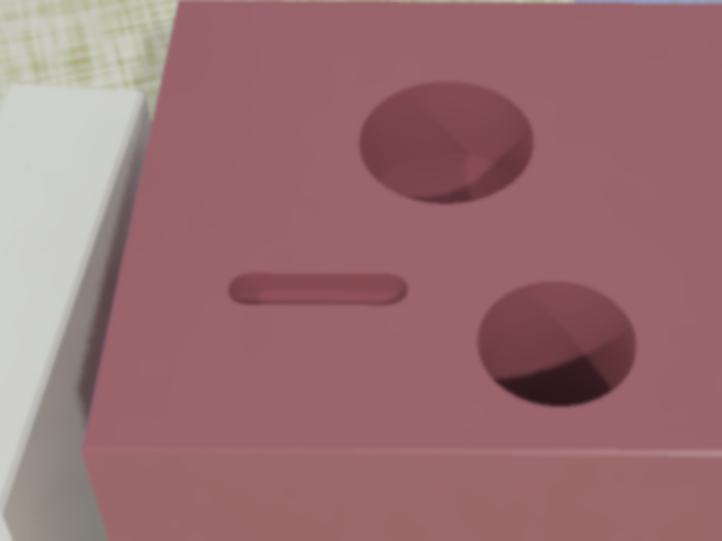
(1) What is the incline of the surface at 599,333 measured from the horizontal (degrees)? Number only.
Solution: 90
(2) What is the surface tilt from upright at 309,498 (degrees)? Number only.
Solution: 0
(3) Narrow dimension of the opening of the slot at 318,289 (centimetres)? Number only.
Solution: 0.6
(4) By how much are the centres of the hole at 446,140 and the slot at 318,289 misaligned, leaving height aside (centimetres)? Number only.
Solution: 3.4
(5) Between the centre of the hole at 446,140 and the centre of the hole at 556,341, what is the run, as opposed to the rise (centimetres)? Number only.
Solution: 4.1
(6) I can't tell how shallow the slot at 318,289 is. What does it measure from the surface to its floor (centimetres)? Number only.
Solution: 0.4
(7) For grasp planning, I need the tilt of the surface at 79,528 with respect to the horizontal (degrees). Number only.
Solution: 90
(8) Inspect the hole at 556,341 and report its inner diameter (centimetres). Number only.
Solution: 2.1
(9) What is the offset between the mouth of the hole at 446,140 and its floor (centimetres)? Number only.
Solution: 1.6
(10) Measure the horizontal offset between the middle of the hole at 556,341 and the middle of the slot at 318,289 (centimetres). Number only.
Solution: 3.4
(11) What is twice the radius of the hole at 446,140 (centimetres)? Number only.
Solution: 2.6
